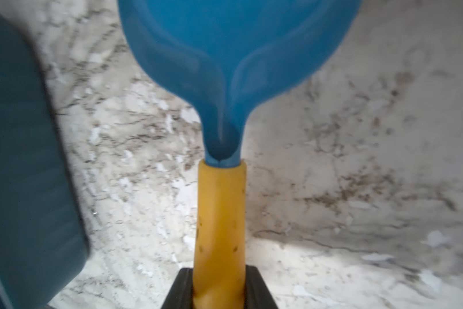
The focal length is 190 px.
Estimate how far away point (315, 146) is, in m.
0.086
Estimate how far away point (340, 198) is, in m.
0.088
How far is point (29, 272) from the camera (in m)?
0.140
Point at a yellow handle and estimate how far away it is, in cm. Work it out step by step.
Location: (218, 274)
Edges: (194, 252), (244, 253)
Size in pixels = sqrt((244 - 194)^2 + (253 - 252)^2) = 50 px
True size ≈ 1.9 cm
Distance = focal length * true size / size in pixels = 190 * 1.9 / 50 = 7.2 cm
